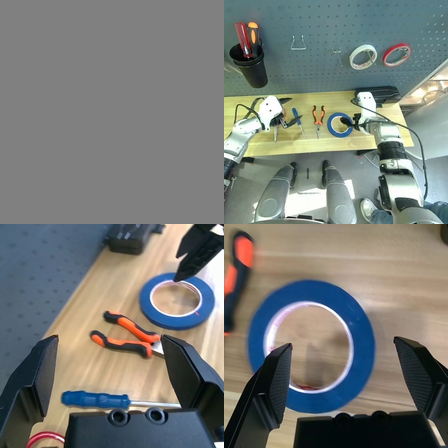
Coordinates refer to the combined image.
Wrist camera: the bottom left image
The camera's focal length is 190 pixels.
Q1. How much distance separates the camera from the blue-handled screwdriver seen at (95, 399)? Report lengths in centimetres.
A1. About 23.5 cm from the camera.

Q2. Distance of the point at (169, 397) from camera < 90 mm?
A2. No

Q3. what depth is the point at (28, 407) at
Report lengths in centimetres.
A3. Its depth is about 8.1 cm.

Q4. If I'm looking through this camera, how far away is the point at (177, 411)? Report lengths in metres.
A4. About 0.064 m.

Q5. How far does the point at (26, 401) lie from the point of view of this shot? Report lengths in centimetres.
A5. Estimated at 7.9 cm.

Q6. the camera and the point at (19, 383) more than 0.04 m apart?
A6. Yes

